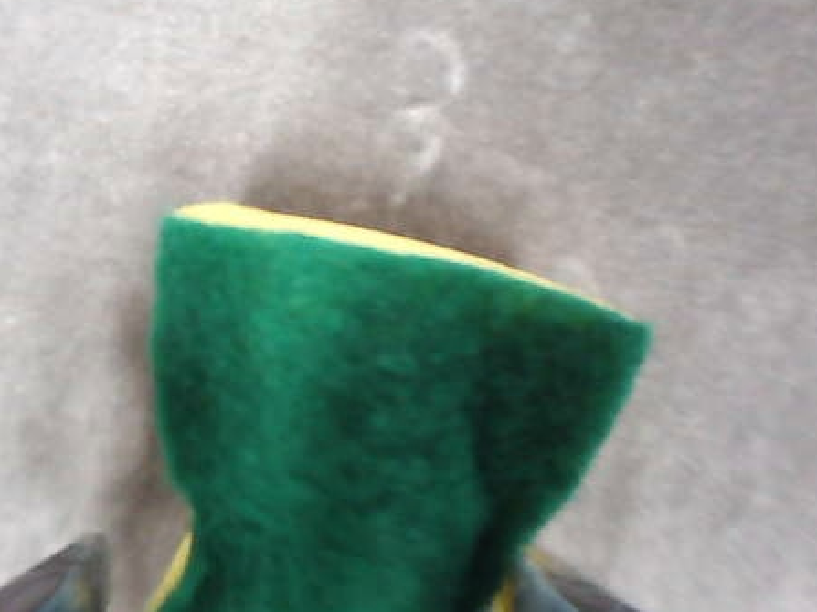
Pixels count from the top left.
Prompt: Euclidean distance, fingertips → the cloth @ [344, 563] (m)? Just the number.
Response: 0.021

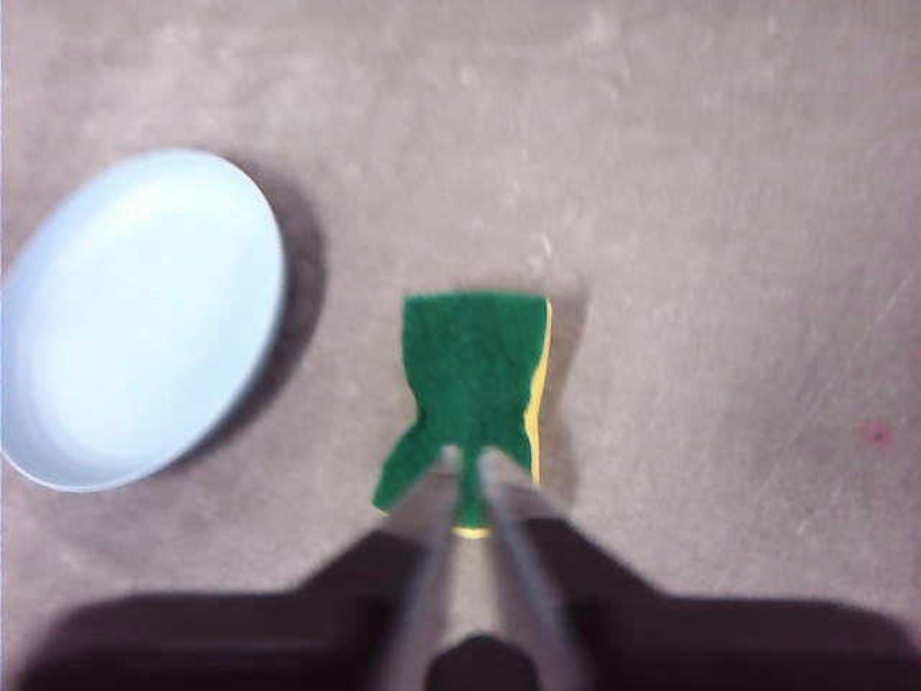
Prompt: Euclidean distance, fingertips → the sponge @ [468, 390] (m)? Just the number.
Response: 0.140

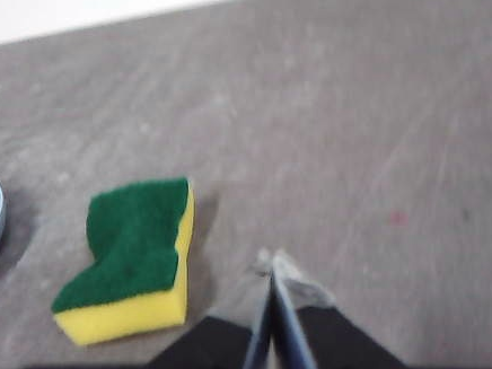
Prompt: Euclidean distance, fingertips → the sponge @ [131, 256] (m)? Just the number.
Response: 0.168

